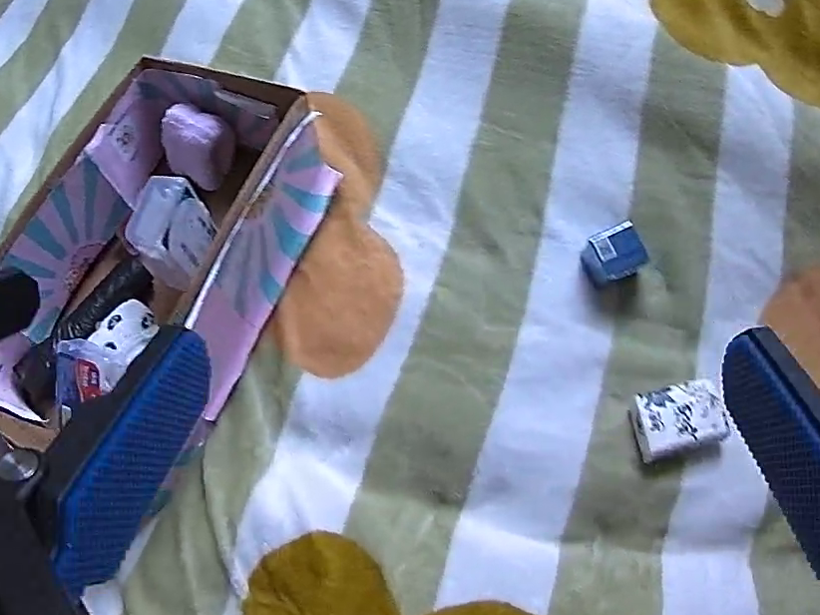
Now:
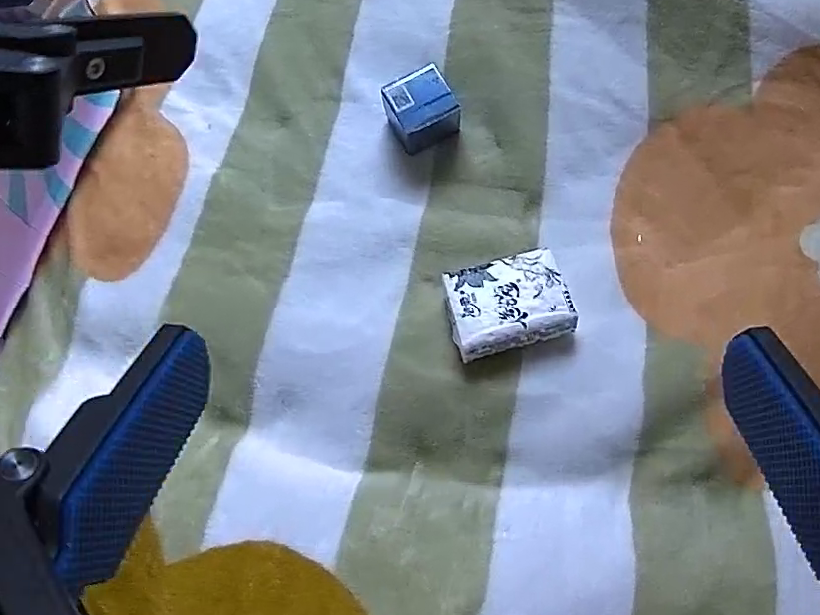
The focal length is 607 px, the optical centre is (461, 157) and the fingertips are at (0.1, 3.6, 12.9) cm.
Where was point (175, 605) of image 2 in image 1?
out of view
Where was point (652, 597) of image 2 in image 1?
out of view
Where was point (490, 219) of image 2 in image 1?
[661, 350]
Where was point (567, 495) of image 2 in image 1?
[708, 560]
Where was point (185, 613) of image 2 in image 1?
out of view
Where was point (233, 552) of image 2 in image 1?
[463, 610]
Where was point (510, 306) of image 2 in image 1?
[685, 422]
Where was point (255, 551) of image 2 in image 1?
[482, 608]
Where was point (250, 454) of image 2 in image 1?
[468, 531]
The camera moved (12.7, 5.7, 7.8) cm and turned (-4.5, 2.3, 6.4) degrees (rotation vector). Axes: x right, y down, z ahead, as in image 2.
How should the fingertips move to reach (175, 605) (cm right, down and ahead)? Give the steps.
In image 1: out of view, so can't triangulate
Depth by eye ≈ 21.0 cm
Right of the camera ≈ -13.9 cm
Down from the camera ≈ 21.7 cm
Offset = (right, down, depth) − fingertips = (-13.9, 21.7, 21.0) − (0.1, 3.6, 12.9) = (-14.0, 18.1, 8.1) cm
Between the fingers? no
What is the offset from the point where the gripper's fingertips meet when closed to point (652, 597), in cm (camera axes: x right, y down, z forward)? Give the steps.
In image 1: out of view, so can't triangulate
Depth by eye ≈ 21.0 cm
Right of the camera ≈ 8.6 cm
Down from the camera ≈ 19.7 cm
Offset = (right, down, depth) − fingertips = (8.6, 19.7, 21.0) − (0.1, 3.6, 12.9) = (8.5, 16.1, 8.1) cm
Between the fingers? no
